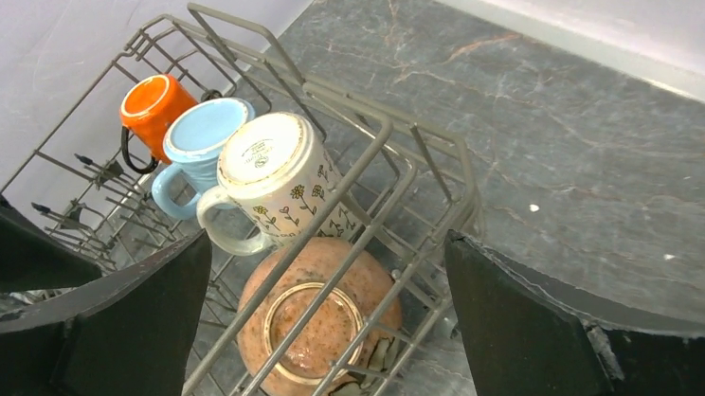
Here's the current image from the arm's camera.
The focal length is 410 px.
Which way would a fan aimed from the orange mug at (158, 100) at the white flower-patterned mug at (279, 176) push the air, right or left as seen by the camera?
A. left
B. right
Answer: B
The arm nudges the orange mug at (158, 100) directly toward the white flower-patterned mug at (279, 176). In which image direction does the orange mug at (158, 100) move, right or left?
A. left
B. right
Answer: B
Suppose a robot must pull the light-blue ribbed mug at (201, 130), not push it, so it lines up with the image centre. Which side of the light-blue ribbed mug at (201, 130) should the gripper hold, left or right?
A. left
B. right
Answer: B
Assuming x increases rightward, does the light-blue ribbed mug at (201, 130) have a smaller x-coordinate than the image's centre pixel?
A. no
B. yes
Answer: B
